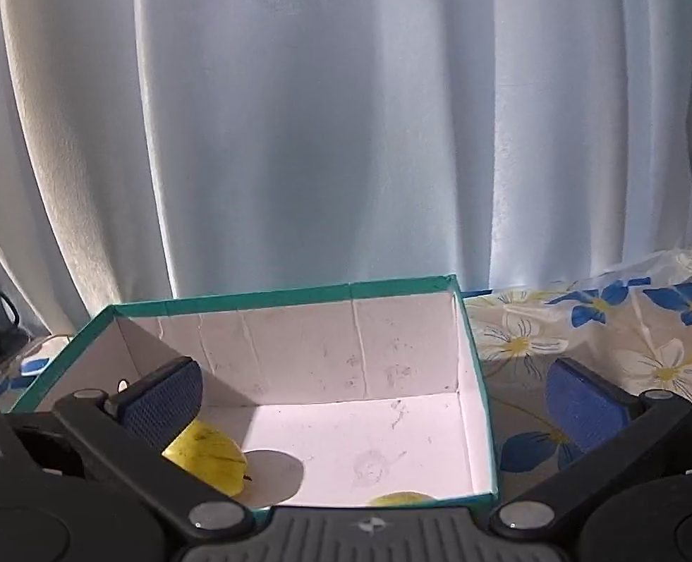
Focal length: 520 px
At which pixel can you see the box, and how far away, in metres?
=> (288, 312), 0.40 meters
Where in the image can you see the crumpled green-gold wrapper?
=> This photo doesn't show any crumpled green-gold wrapper.
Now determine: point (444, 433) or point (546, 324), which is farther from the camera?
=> I'd go with point (546, 324).
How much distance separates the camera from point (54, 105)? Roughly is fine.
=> It's roughly 0.45 meters from the lens.
